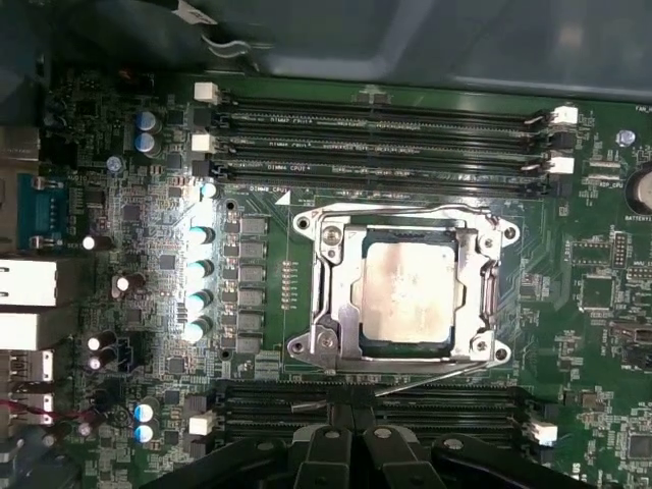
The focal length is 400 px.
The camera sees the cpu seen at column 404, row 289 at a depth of 7in.
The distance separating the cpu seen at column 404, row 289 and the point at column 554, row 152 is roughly 3in.
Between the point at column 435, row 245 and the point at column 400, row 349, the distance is 2in.
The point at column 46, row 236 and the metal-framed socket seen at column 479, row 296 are 8in apart.
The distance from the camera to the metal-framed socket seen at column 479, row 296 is 7in.
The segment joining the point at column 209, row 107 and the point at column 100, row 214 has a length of 3in.
